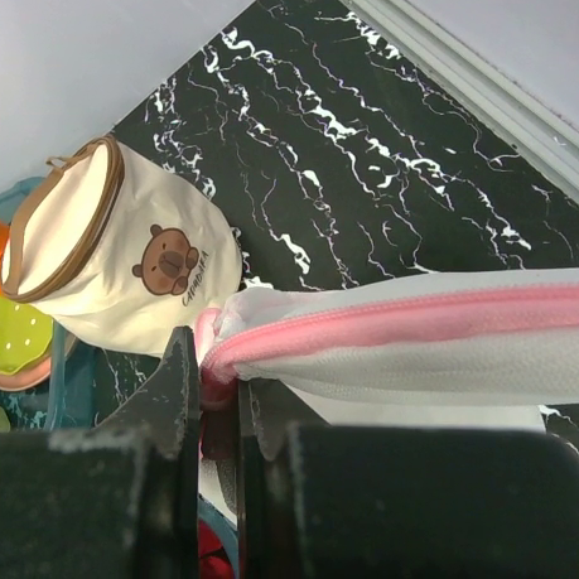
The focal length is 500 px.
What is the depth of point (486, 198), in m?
0.42
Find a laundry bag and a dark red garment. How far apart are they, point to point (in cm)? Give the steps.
Laundry bag: pixel (120, 251), depth ≈ 41.0 cm
Dark red garment: pixel (213, 550), depth ≈ 38.0 cm
Difference across the image ≈ 24.6 cm
Depth difference = 41.0 − 38.0 = 3.0 cm
Distance = √(difference across the image² + depth difference²) = √(24.6² + 3.0²) = 24.8 cm
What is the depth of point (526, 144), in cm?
42.1
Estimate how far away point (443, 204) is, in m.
0.44
